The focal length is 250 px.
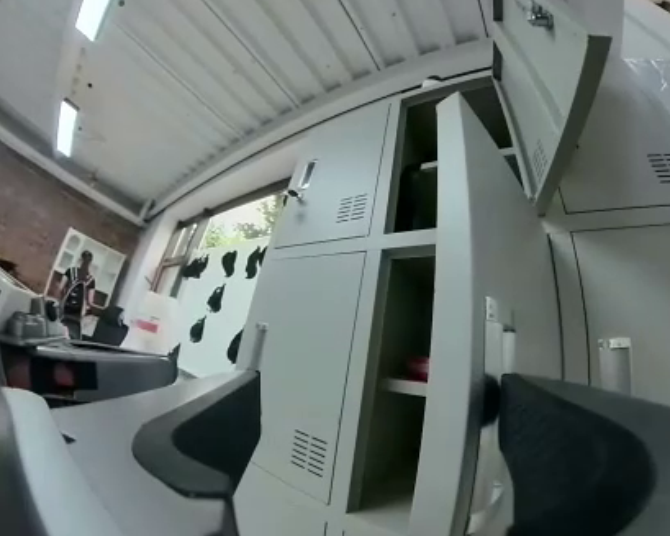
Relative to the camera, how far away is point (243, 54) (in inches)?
55.54

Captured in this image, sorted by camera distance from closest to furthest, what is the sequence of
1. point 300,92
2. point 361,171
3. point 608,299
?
point 608,299
point 361,171
point 300,92

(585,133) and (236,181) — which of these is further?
(236,181)

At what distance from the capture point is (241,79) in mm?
1604

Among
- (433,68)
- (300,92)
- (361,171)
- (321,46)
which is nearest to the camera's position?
(361,171)

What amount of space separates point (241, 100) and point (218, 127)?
0.44 meters

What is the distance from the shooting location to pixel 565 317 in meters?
0.21

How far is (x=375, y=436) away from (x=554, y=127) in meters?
0.49

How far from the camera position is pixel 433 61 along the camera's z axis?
43.59 inches

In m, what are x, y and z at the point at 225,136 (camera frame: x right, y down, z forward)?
(-1.108, -1.251, 2.199)

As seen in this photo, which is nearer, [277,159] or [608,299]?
[608,299]

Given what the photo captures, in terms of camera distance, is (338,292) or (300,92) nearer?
(338,292)

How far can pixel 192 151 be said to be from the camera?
246.4cm

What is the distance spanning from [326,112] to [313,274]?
1542 mm

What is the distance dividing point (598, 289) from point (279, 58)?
6.719ft

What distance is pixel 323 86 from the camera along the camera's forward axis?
5.108ft

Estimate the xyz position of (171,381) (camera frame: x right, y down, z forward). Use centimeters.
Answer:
(-13.5, 9.1, 18.0)

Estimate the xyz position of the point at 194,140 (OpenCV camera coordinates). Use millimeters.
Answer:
(-1508, -1292, 2295)

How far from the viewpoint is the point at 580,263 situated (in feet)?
0.72

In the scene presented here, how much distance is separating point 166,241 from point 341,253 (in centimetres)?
378.5

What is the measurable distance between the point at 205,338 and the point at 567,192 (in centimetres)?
235.8

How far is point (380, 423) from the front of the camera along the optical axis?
369 millimetres

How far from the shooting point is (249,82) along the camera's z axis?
1621 mm
